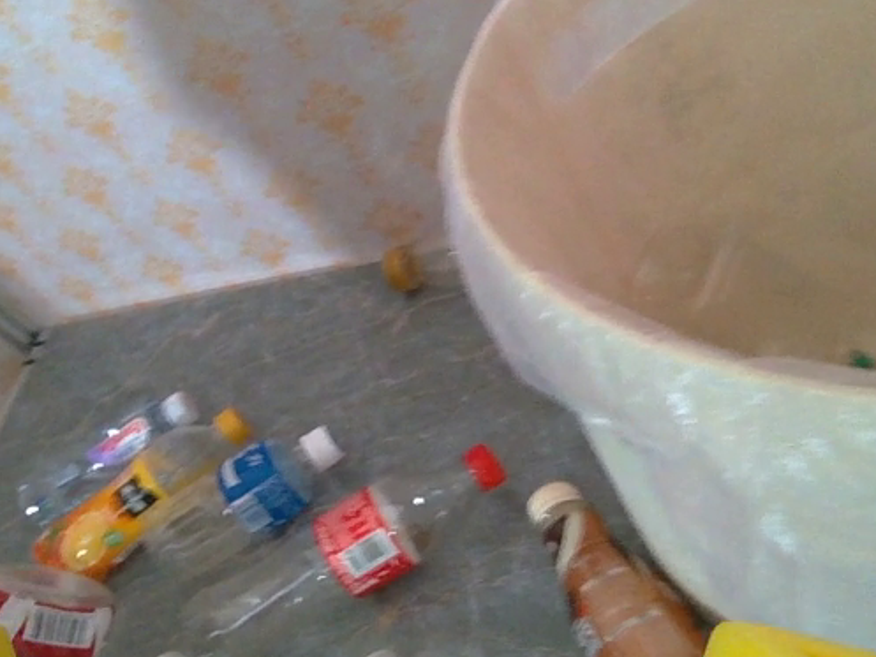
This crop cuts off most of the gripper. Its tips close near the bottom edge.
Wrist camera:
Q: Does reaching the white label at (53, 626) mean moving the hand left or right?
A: Left for the white label at (53, 626).
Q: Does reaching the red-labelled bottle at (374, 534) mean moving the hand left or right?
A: Right for the red-labelled bottle at (374, 534).
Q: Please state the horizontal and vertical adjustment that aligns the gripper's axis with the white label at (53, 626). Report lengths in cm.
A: Shift 16 centimeters left and 19 centimeters down.
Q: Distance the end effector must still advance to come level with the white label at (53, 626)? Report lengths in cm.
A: Roughly 20 centimeters.
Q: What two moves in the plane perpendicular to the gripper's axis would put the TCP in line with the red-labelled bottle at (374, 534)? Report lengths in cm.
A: Move 1 centimeter right and 20 centimeters down.
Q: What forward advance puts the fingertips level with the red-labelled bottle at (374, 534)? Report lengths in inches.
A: About 11 inches.
